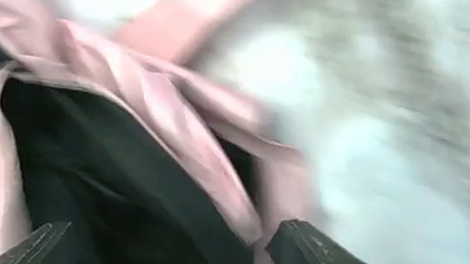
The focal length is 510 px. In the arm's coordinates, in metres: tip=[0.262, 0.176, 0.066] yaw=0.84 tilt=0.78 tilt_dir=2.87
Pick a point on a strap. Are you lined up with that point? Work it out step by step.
Strap: at (171, 31)
Spot straight below the gripper: (200, 219)
Offset right in the picture: about -0.026 m
Offset up in the picture: about 0.062 m
Picture right, in the arm's axes = (cos(yaw), sin(yaw)) = (cos(0.84), sin(0.84)) = (0.667, 0.745)
Picture up, in the arm's axes = (-sin(yaw), cos(yaw)) = (-0.745, 0.667)
Move = offset right * picture right + offset up * picture up = -0.026 * (0.667, 0.745) + 0.062 * (-0.745, 0.667) = (-0.064, 0.022) m
New position = tip + move = (0.262, 0.176) + (-0.064, 0.022) = (0.198, 0.198) m
Distance to move = sqrt((-0.064)^2 + 0.022^2) = 0.068 m
Lined up (within 0.02 m)? 0.068 >= 0.02, so no
